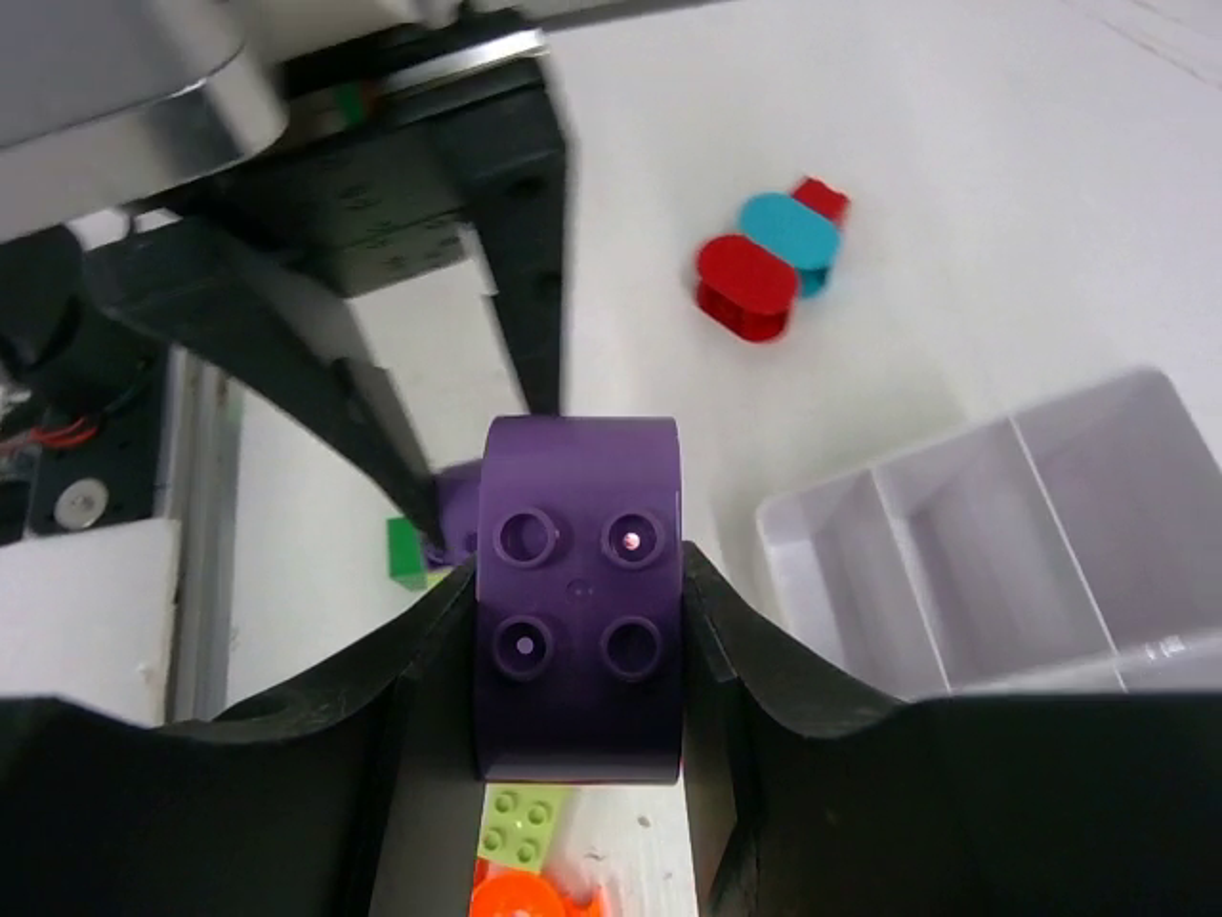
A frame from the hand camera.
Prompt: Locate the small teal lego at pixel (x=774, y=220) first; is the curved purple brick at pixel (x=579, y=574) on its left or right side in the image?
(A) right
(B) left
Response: (B)

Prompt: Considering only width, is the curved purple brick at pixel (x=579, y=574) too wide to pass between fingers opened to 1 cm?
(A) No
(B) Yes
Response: (B)

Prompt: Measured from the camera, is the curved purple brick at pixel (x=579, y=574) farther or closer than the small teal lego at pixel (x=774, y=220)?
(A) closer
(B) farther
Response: (A)

